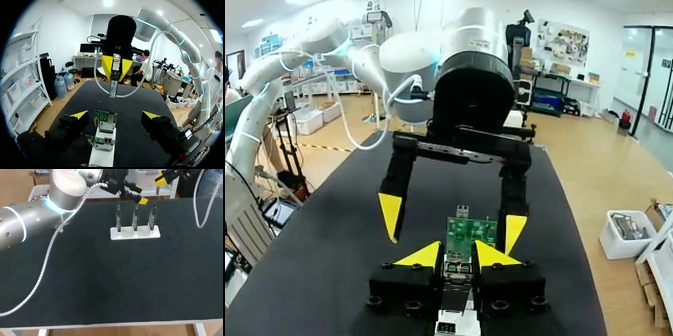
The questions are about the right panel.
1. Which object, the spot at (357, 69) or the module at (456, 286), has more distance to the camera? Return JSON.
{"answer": "spot at (357, 69)"}
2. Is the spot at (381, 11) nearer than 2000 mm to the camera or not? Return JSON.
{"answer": false}
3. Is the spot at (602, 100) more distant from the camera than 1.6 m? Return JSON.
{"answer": true}
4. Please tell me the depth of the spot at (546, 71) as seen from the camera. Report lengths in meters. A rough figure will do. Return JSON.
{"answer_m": 3.60}
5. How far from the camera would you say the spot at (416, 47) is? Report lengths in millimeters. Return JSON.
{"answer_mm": 299}
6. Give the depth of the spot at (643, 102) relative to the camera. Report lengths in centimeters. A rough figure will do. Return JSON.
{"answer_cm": 279}
